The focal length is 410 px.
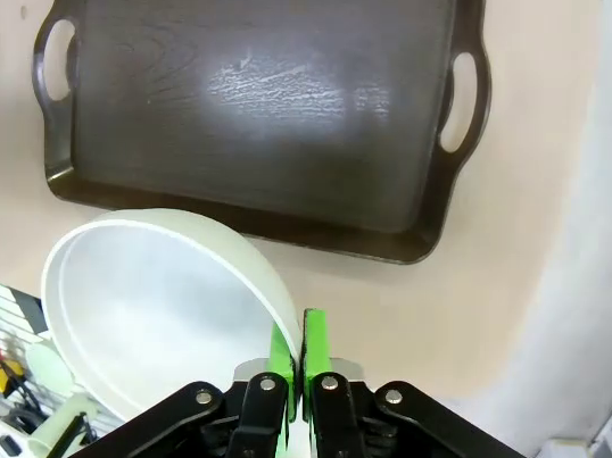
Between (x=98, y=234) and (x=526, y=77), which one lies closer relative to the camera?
(x=98, y=234)

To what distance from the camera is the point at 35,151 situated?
0.391 meters

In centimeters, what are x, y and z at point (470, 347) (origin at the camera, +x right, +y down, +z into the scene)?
(17.5, 12.5, 40.4)

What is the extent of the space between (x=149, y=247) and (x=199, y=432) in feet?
0.277

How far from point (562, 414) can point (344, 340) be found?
1700 mm

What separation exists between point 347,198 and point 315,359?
25.6cm

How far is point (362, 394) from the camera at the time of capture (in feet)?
0.355

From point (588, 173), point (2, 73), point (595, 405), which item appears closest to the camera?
point (2, 73)

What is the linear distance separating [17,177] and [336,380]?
1.547ft

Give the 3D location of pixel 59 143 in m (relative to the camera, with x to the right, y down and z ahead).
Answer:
(-0.254, -0.088, 0.369)

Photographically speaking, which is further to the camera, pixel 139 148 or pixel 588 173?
pixel 588 173

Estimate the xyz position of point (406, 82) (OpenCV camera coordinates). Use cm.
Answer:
(8.5, -12.2, 32.5)

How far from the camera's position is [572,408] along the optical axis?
4.793 ft

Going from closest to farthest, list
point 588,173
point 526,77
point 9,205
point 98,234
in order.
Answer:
point 98,234
point 526,77
point 9,205
point 588,173

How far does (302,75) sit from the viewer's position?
0.333 metres

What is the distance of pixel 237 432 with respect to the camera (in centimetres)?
8.4

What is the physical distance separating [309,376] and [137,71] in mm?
341

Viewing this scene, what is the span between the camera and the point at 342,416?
0.297ft

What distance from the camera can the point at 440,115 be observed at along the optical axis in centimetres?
33.0

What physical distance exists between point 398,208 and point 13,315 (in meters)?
0.760

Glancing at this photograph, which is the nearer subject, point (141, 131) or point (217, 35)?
point (217, 35)

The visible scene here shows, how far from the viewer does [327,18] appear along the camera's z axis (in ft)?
1.032

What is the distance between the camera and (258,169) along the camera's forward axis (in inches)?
14.36
